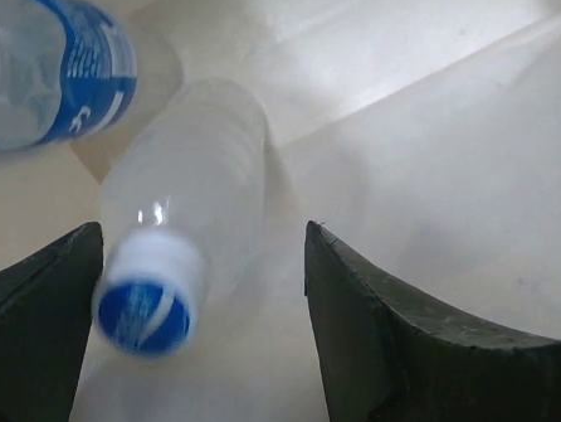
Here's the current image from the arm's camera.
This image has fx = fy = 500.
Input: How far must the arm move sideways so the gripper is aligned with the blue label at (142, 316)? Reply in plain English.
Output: Just about 1.3 centimeters left.
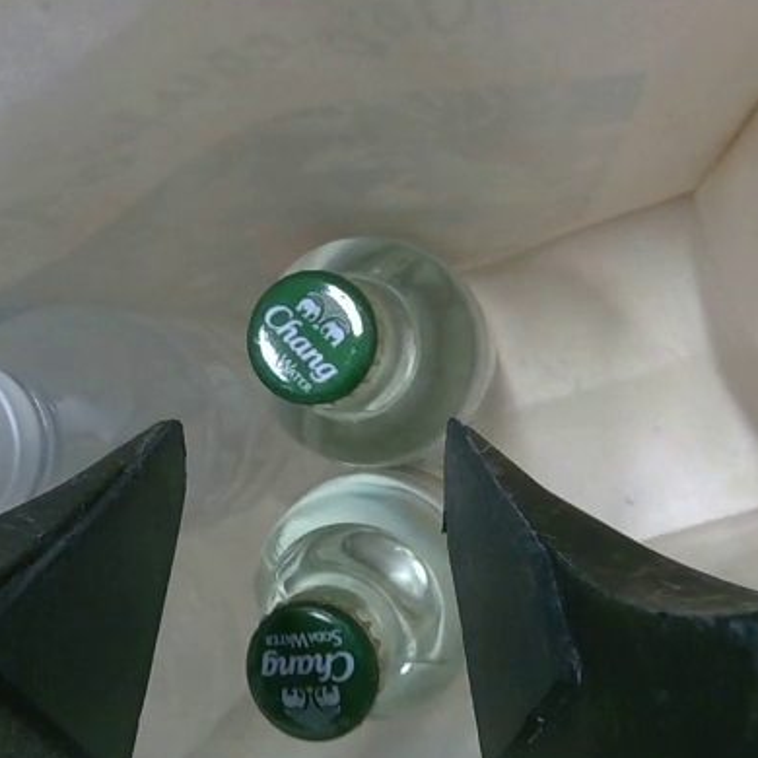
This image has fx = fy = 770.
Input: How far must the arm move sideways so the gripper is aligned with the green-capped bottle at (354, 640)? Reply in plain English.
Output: Just about 0.9 centimeters right.
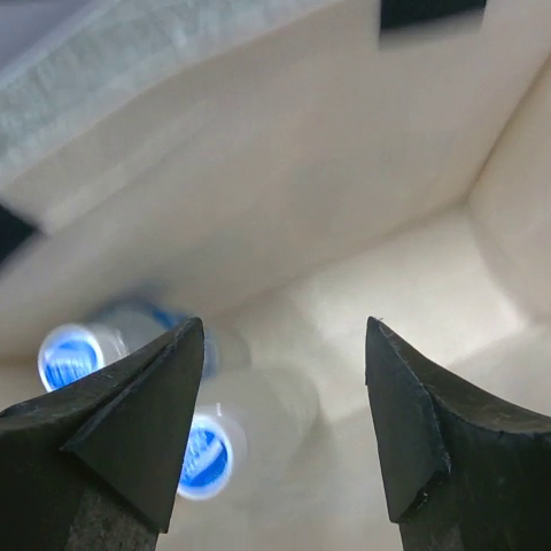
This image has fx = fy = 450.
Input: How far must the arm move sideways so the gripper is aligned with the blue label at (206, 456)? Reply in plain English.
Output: Just about 3.0 centimeters left.
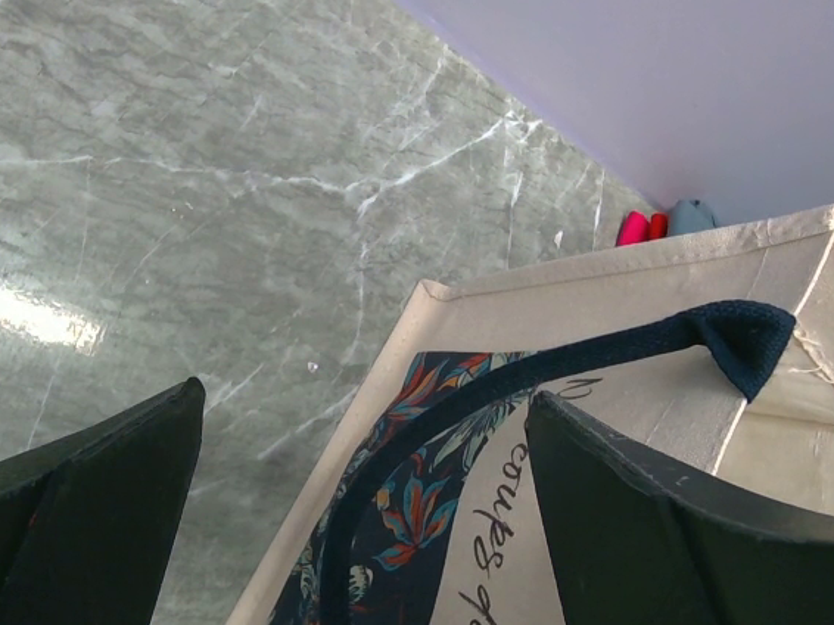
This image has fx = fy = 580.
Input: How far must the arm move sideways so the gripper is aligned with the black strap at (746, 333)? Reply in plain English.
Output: Just about 11.6 centimeters right.
